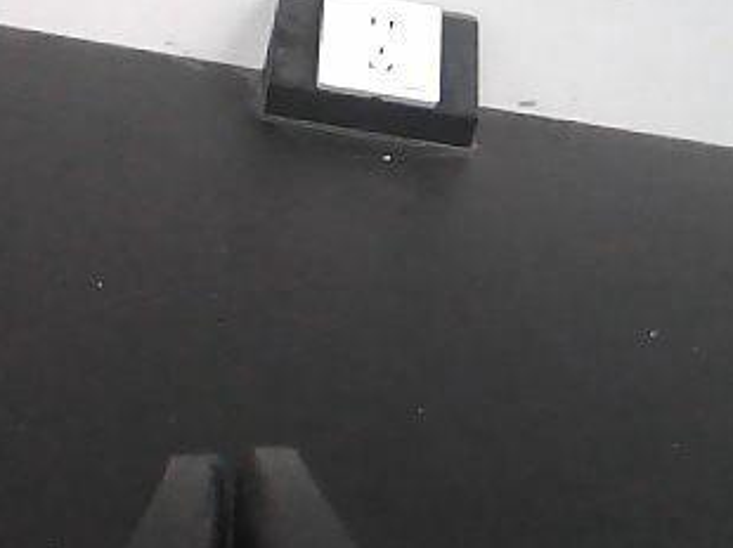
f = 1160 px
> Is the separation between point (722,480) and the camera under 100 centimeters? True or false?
True.
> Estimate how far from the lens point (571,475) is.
That's 51.3 centimeters.
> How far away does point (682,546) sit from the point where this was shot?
I'd estimate 49.1 centimeters.
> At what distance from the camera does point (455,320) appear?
Looks like 60.4 centimeters.
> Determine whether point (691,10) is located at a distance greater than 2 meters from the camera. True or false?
False.
